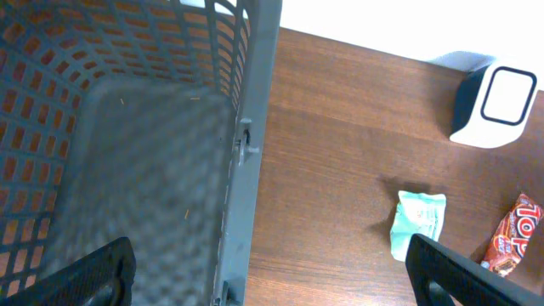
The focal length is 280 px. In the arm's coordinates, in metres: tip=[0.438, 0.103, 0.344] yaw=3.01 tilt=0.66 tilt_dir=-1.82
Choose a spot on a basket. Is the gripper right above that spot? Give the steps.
Basket: at (137, 76)
Spot straight below the gripper: (252, 218)
Gap right in the image ≈ -0.188 m
Gap up in the image ≈ 0.219 m
Image right, in the arm's axes = (cos(yaw), sin(yaw)) = (cos(3.01), sin(3.01)) = (-0.991, 0.131)
Image up, in the arm's axes = (-sin(yaw), cos(yaw)) = (-0.131, -0.991)
Move = gap right × image right + gap up × image up = -0.188 × (-0.991, 0.131) + 0.219 × (-0.131, -0.991) = (0.158, -0.242) m
New position = tip + move = (0.438, 0.103) + (0.158, -0.242) = (0.596, -0.139) m
Distance to move = √(0.158² + (-0.242)²) = 0.289 m
Lined up (within 0.02 m)? 0.289 ≥ 0.02, so no
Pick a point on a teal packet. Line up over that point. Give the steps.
Teal packet: at (420, 206)
Spot straight below the gripper: (252, 218)
Gap right in the image ≈ 0.265 m
Gap up in the image ≈ 0.018 m
Image right, in the arm's axes = (cos(yaw), sin(yaw)) = (cos(3.01), sin(3.01)) = (-0.991, 0.131)
Image up, in the arm's axes = (-sin(yaw), cos(yaw)) = (-0.131, -0.991)
Move = gap right × image right + gap up × image up = 0.265 × (-0.991, 0.131) + 0.018 × (-0.131, -0.991) = (-0.265, 0.017) m
New position = tip + move = (0.438, 0.103) + (-0.265, 0.017) = (0.173, 0.120) m
Distance to move = √((-0.265)² + 0.017²) = 0.266 m
Lined up already (within 0.02 m)? 0.266 ≥ 0.02, so no
